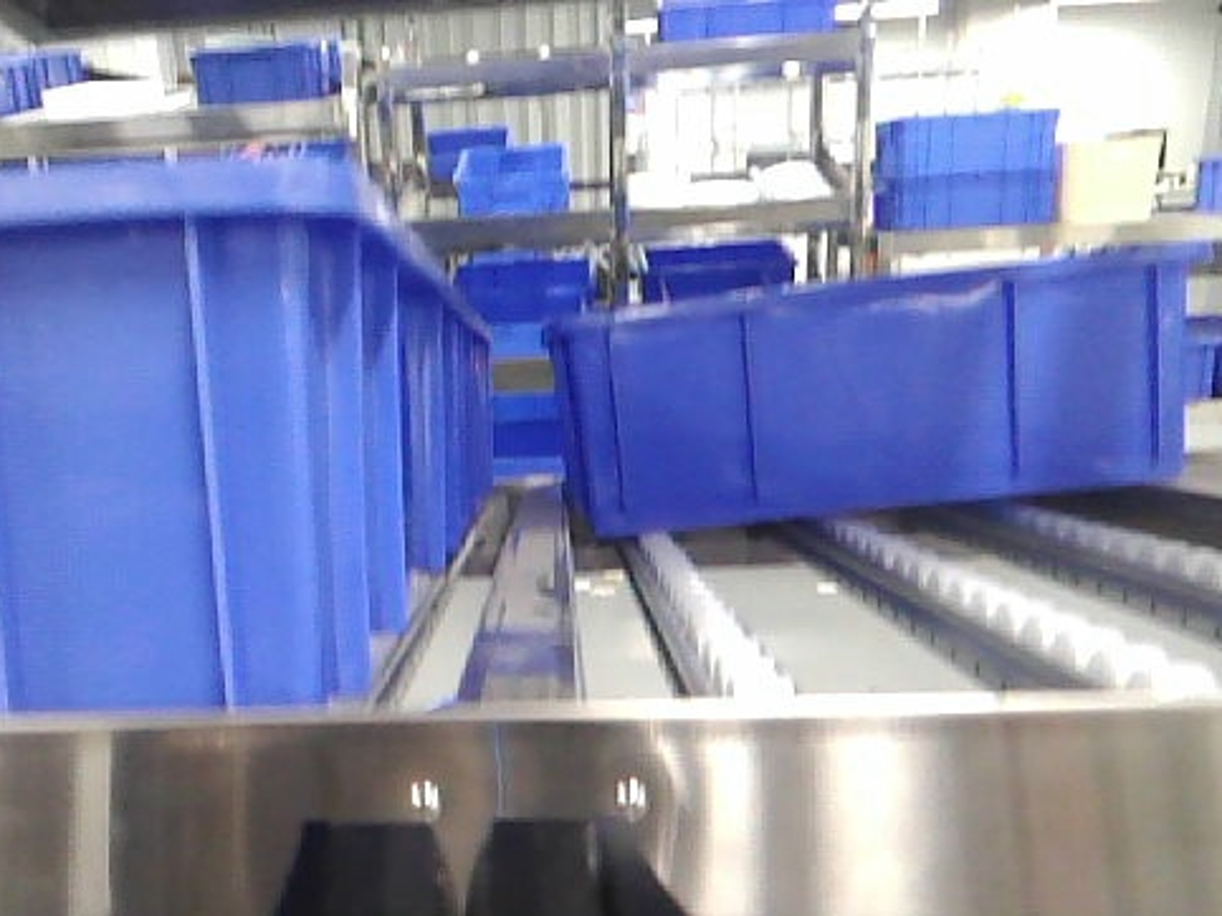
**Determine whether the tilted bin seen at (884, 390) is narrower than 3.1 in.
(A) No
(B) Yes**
(A)

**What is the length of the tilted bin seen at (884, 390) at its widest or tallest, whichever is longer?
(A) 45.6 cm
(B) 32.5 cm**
(A)

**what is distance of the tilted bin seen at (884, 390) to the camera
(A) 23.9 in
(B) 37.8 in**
(B)

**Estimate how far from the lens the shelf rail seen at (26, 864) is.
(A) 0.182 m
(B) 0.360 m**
(B)

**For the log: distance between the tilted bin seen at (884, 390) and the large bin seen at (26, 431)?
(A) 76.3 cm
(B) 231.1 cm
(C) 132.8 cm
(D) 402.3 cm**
(A)

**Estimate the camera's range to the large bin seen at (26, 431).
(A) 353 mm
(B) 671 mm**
(A)

